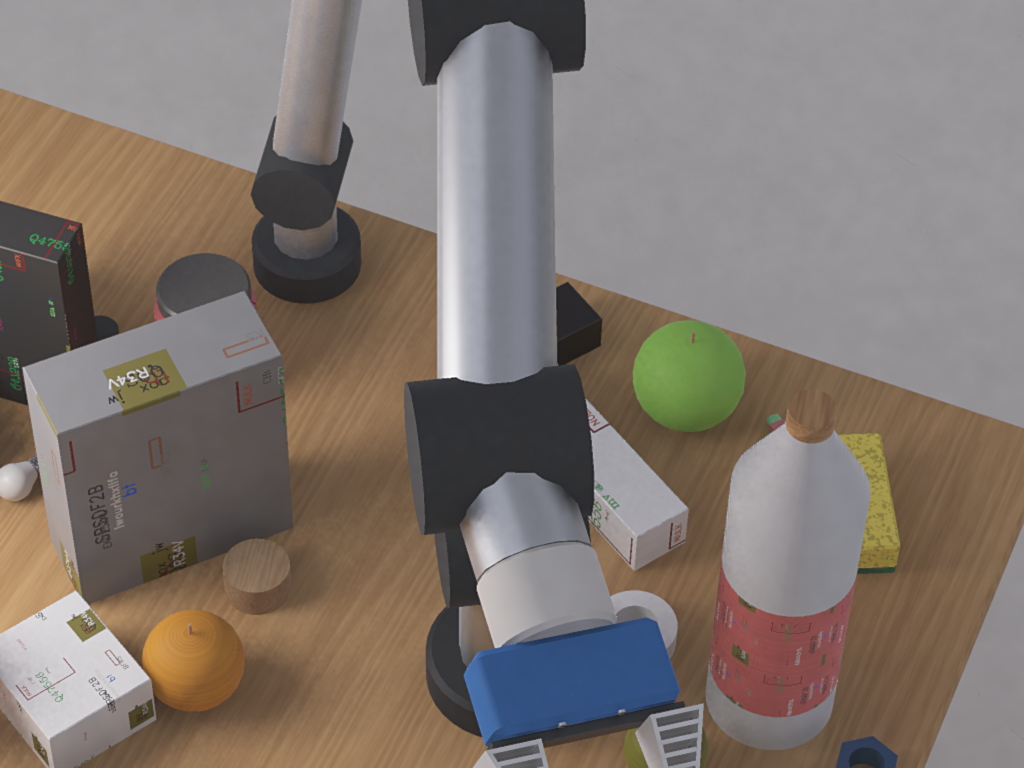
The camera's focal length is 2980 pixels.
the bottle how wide The true width of the bottle is 0.09 metres.
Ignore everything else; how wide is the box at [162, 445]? The real width of the box at [162, 445] is roughly 0.18 metres.
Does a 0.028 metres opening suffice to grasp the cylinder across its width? nope
